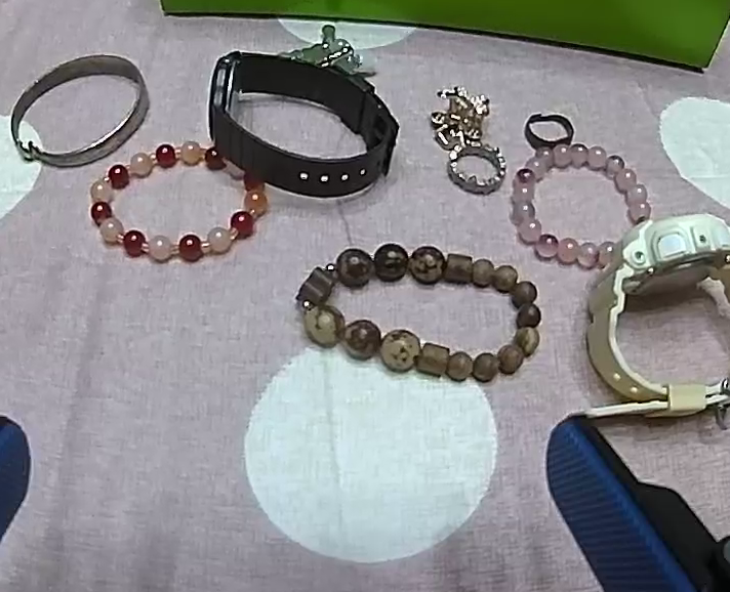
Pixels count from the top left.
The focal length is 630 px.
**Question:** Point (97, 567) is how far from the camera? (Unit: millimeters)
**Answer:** Around 154 mm.

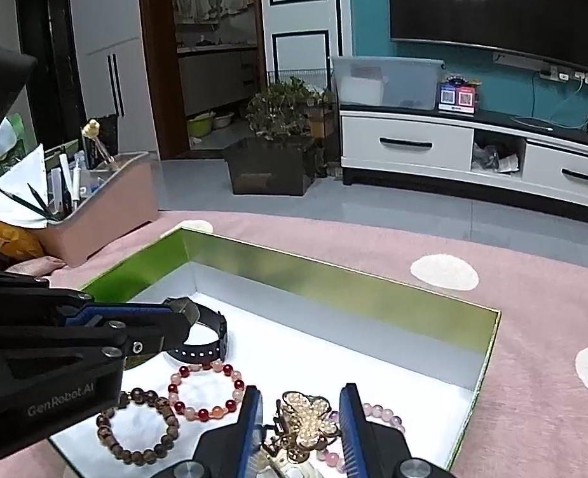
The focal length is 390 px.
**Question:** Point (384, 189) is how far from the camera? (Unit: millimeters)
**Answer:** Around 1843 mm.

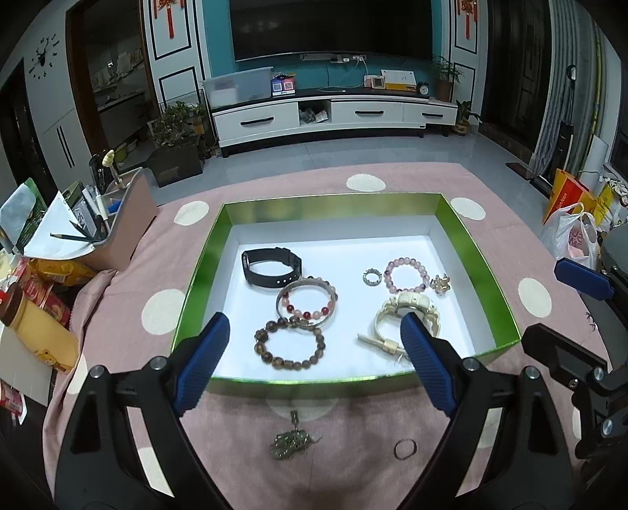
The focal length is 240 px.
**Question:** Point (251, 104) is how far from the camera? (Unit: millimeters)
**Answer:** Around 1405 mm.

